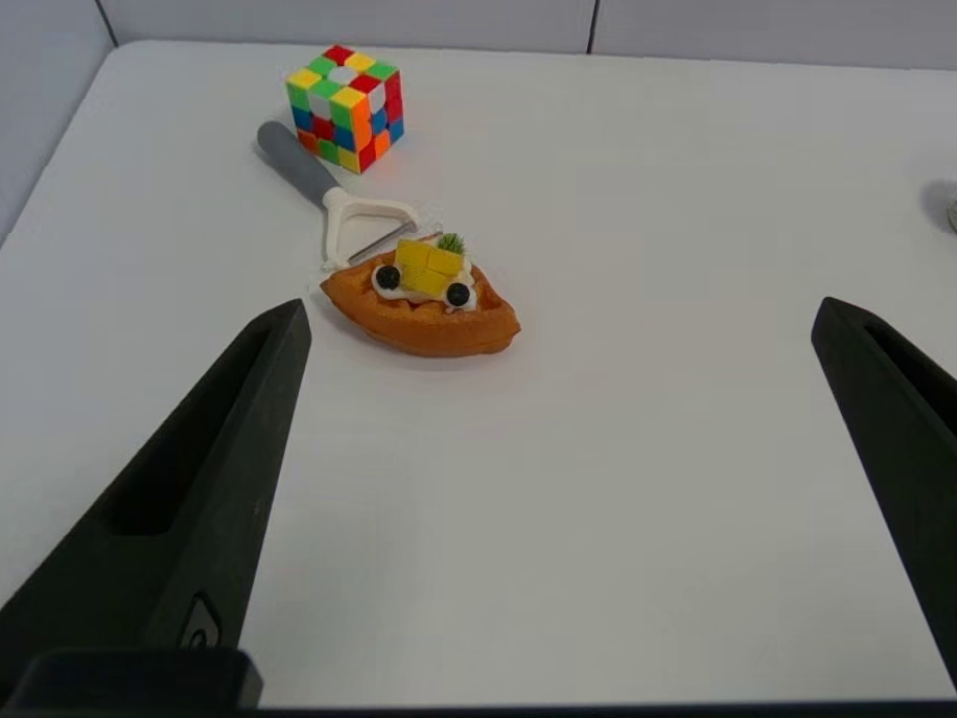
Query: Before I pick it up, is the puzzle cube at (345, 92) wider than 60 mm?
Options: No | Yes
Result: Yes
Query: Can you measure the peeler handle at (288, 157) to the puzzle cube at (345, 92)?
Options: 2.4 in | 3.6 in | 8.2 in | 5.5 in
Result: 2.4 in
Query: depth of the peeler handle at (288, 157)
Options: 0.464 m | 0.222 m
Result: 0.464 m
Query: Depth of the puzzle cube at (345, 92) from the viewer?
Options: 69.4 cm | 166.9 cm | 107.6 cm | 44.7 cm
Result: 44.7 cm
